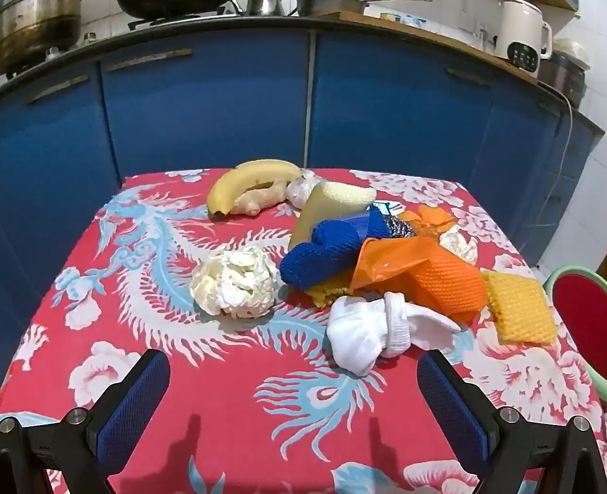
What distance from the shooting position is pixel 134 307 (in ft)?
0.724

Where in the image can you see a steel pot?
(35,19)

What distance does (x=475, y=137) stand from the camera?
0.628 meters

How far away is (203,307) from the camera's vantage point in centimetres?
21.0

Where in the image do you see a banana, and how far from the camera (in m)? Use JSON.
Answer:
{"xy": [245, 179], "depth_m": 0.360}

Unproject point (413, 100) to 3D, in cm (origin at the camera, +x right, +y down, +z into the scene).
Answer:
(23.2, -31.3, 54.3)

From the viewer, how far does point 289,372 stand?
0.189 m

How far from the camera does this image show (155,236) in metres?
0.301

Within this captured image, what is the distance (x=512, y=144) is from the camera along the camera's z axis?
0.663 meters

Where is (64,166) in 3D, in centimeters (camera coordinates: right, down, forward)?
(-47.7, -17.1, 43.3)

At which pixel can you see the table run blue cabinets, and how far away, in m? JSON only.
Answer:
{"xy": [206, 102], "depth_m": 0.464}

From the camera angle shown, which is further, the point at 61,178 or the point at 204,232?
the point at 61,178

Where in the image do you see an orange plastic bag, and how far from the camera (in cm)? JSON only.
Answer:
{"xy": [391, 258], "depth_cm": 19.6}

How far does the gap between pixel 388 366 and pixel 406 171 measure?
1.838 ft

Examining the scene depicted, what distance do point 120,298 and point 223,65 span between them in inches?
16.30

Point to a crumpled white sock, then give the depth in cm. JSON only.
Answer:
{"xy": [375, 331], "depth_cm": 17.7}

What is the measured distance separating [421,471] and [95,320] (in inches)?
10.86

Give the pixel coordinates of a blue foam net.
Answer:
[327, 251]

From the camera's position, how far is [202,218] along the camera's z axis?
13.03 inches

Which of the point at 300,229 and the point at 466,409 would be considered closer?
the point at 466,409

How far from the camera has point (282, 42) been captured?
0.427 meters

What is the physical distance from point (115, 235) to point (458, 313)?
361 millimetres

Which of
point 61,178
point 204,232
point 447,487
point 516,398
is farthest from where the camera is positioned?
point 61,178
